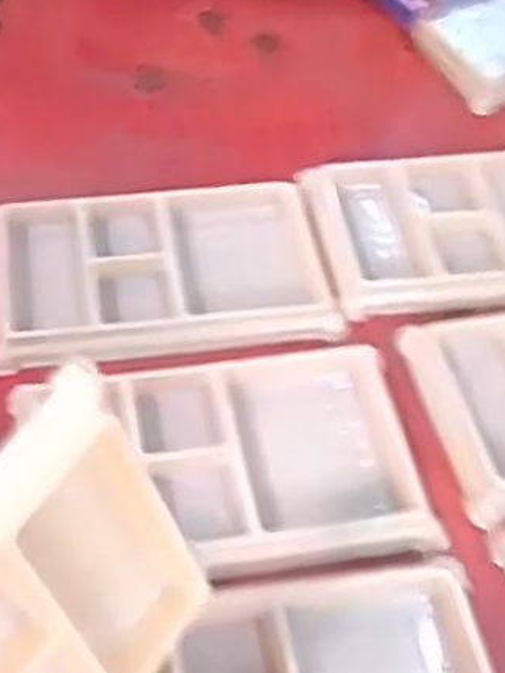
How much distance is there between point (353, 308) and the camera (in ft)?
1.25

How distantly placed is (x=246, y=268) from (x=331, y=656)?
17.6 centimetres

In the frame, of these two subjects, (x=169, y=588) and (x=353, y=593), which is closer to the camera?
(x=169, y=588)

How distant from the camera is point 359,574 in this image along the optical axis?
313mm

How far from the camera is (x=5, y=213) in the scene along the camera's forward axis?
378 mm

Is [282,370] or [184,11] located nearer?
[282,370]

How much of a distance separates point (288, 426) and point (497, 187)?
0.17m

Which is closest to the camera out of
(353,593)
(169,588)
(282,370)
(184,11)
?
(169,588)

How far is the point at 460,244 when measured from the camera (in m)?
0.41

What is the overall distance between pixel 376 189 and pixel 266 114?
2.73 inches

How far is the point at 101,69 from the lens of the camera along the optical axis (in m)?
0.46

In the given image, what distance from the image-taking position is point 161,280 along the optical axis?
1.262ft

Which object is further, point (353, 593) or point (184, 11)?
point (184, 11)

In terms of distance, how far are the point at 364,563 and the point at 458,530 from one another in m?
0.04

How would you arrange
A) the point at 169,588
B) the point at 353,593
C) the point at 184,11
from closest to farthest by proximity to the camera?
the point at 169,588 < the point at 353,593 < the point at 184,11

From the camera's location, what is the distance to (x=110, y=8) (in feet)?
1.61

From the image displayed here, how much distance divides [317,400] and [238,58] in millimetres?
211

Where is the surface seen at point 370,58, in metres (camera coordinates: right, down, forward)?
(0.060, -0.143, 0.472)

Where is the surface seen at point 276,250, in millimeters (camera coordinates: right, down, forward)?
(10, -39, 420)

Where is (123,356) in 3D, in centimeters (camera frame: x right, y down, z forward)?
(-5.0, 0.7, 35.6)

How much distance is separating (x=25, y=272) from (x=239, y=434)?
123mm

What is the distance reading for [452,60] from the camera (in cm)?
46.2

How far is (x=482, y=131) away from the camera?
1.475 feet
